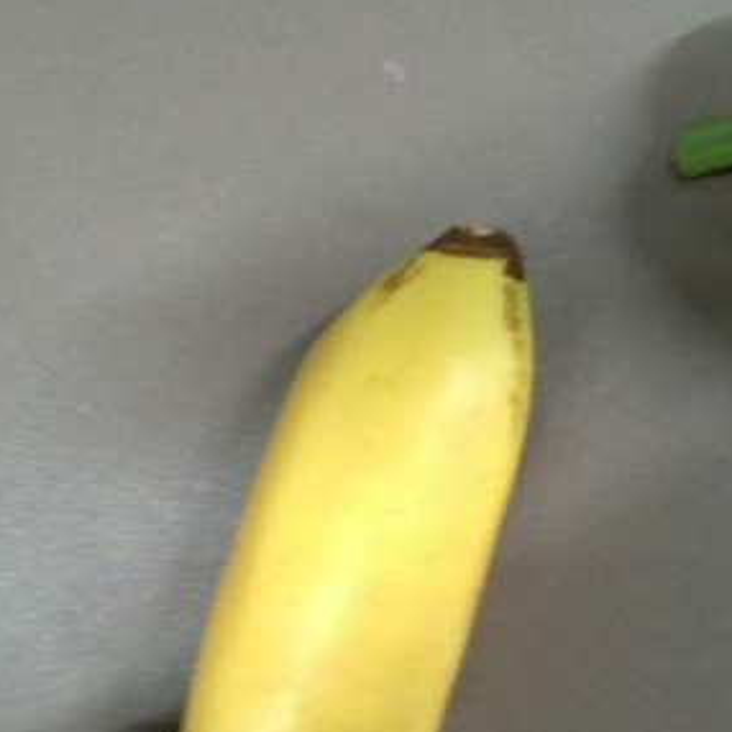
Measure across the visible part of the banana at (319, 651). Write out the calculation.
Physical span ≈ 3.6 cm
Edge pixels: (205, 632), (455, 675)
Span in pixels = √((455 − 205)² + (675 − 632)²) = 254 px
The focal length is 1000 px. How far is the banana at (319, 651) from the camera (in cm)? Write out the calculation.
Depth = focal length × physical span / span in pixels = 1000 × 3.6 / 254 = 14.2 cm
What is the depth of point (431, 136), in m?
0.167
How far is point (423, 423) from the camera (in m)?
0.136
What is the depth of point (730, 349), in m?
0.169
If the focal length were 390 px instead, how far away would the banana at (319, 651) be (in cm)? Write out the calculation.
Depth = focal length × physical span / span in pixels = 390 × 3.6 / 254 = 5.5 cm
